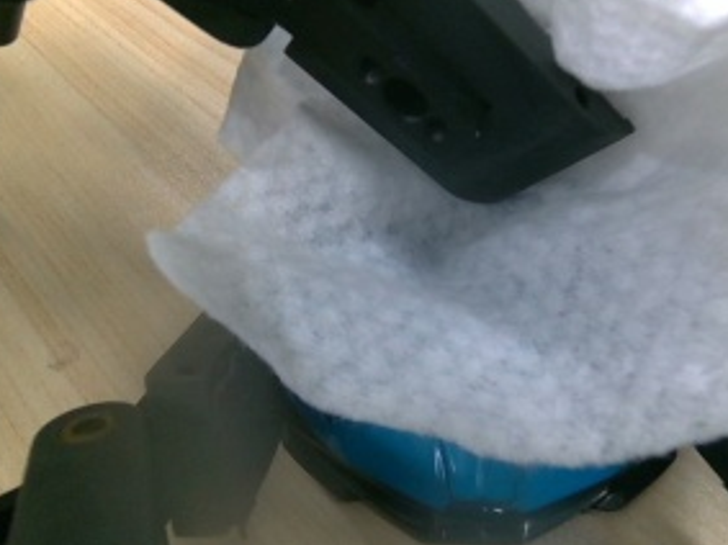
[request] I want to know how far the spot at (165, 196) is from the camera. Give it in cm. Leave out the unit.
[reply] 13.5
[request] I want to know how far the spot at (312, 435) is from the camera. Give it in cm. Leave out the unit.
[reply] 8.8
[request] I want to know how far the spot at (384, 461) is from the camera. Give it in cm. Leave out the unit.
[reply] 8.2
[request] I want to know how far the spot at (400, 533) is from the camera. Give it in cm. Leave out the unit.
[reply] 9.2
[request] I want to know how far the spot at (78, 281) is from the camera. Give it in cm. Leave out the unit.
[reply] 12.5
[request] I want to know how far the spot at (364, 458) is from the camera. Give it in cm. Leave out the unit.
[reply] 8.3
[request] What's the depth of the spot at (294, 188) in this frame? Give it in cm. Leave out the unit.
[reply] 6.5
[request] If I drew a straight line from the spot at (364, 458) to the spot at (294, 188), how long would it be? Give it in cm. Leave out the unit.
[reply] 4.2
